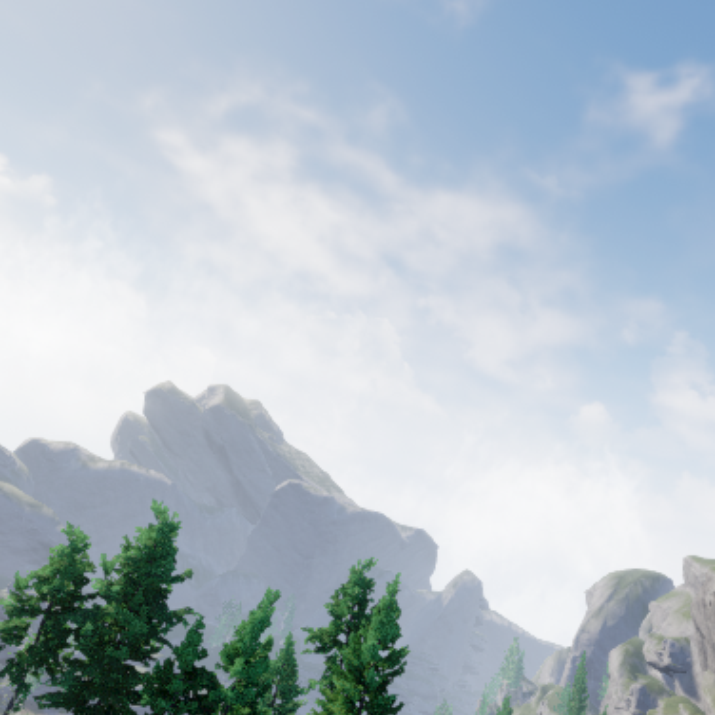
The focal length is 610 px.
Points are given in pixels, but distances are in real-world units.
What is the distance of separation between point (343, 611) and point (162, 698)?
461 inches

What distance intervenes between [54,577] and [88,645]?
4.45 metres

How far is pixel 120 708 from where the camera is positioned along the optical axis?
29595 mm

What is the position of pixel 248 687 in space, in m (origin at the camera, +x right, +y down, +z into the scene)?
(-4.15, 13.54, 25.30)

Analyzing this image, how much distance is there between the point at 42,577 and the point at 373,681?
16.3 meters

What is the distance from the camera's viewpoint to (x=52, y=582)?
30.4 metres

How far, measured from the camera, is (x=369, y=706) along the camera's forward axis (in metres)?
30.1

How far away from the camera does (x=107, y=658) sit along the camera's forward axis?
28.6 meters

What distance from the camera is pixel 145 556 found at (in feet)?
98.5

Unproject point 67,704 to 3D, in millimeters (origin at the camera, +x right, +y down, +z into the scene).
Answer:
(-12111, 15147, 28089)

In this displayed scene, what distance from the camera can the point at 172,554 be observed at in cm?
3016

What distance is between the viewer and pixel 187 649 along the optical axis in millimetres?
26092

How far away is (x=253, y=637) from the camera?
84.7 ft

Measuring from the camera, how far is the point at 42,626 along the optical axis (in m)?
30.5

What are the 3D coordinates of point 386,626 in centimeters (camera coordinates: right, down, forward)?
(173, 1355, 2999)
